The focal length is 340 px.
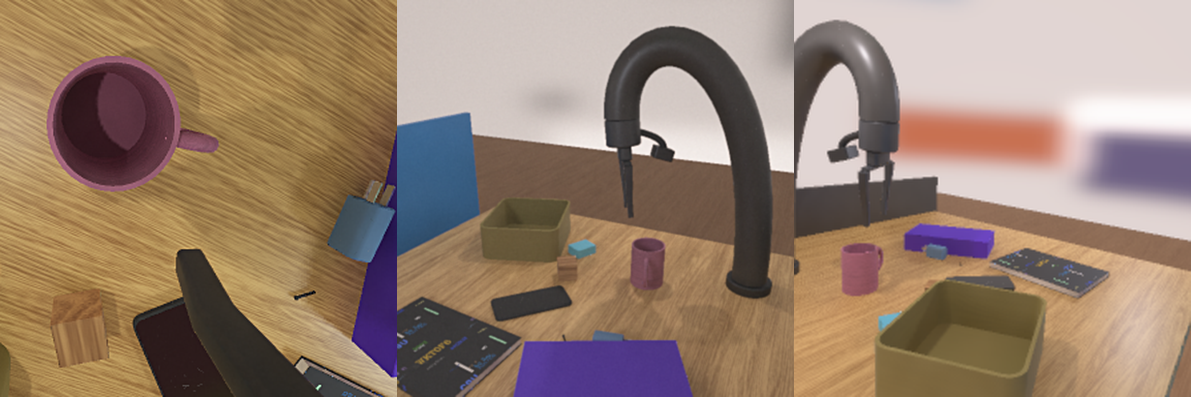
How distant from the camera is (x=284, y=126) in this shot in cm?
29.5

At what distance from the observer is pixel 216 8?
248 millimetres

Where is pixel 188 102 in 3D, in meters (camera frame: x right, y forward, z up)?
(-0.010, 0.262, 0.075)

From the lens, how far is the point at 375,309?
0.362 metres

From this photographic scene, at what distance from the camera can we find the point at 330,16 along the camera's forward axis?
0.919 ft

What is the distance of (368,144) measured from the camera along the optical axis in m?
0.326

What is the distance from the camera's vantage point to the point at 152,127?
0.226 m

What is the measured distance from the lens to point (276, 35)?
270mm

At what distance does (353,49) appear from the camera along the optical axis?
0.967 feet

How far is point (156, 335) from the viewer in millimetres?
307
